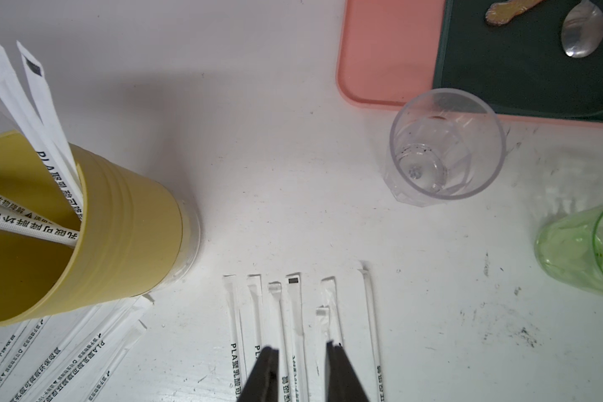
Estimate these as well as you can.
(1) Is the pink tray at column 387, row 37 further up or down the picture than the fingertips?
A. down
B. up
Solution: B
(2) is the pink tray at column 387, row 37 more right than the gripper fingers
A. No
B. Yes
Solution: B
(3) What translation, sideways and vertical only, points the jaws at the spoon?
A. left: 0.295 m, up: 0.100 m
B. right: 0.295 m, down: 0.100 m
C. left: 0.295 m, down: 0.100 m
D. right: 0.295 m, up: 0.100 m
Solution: D
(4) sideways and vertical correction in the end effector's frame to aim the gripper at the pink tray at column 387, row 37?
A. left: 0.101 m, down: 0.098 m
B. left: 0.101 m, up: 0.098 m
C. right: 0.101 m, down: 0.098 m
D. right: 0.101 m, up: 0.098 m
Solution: D
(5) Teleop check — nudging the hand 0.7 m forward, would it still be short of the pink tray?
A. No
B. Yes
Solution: A
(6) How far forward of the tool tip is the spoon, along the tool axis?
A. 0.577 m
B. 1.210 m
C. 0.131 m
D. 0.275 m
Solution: D
